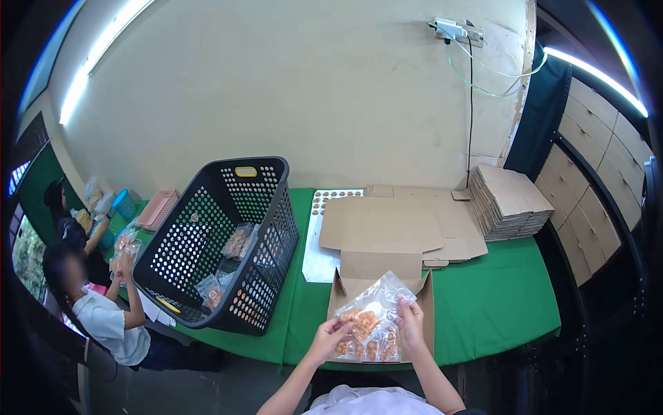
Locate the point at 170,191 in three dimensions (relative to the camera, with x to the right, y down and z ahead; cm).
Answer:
(-120.9, -14.0, 120.3)

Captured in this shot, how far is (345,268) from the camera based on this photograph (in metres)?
0.76

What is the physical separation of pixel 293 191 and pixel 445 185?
0.77 meters

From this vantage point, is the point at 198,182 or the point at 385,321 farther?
the point at 198,182

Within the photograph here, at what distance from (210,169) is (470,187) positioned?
1.22 metres

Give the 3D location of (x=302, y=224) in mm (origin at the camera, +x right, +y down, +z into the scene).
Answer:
(-143, 62, 919)

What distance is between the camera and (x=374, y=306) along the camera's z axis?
1.409 feet

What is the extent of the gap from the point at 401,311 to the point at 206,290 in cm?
73.1

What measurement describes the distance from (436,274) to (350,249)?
1.112 ft

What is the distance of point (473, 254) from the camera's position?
712mm

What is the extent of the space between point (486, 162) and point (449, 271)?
592 millimetres

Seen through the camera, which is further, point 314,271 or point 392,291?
point 314,271

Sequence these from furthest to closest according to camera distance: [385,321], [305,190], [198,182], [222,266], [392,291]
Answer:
[305,190]
[222,266]
[198,182]
[392,291]
[385,321]

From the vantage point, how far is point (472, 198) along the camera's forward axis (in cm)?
92.1

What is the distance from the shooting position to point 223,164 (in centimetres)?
73.9

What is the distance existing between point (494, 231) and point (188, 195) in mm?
1275

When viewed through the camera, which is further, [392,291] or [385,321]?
[392,291]

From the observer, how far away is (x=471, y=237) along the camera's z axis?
0.77 metres

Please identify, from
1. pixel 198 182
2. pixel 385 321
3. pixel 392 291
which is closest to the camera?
pixel 385 321

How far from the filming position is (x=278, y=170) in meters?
0.69

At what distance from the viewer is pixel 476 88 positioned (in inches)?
22.53

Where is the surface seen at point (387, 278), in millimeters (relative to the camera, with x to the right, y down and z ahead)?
(125, 161, 479)

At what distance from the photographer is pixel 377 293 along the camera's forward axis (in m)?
0.46
